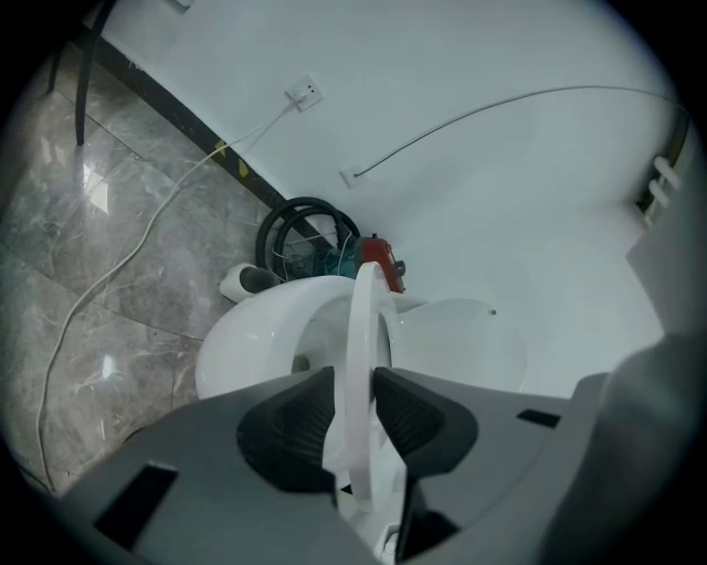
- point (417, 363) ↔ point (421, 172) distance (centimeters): 71
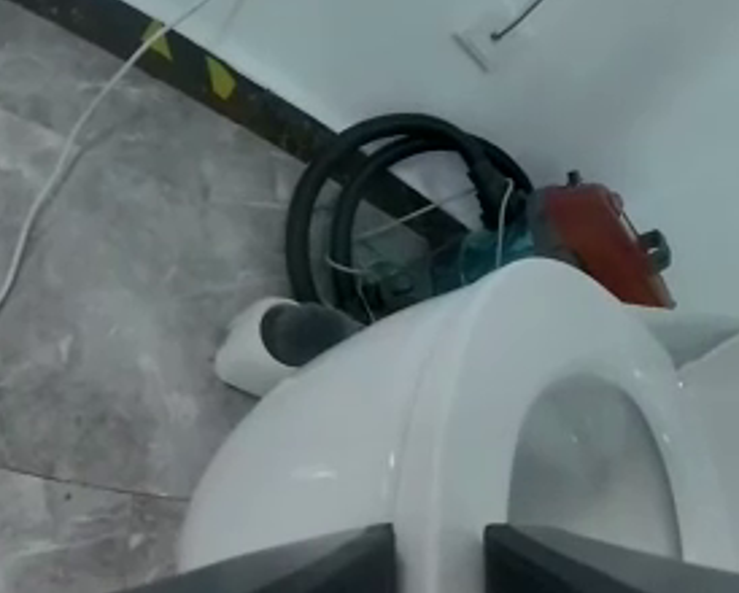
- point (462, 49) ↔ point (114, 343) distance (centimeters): 64
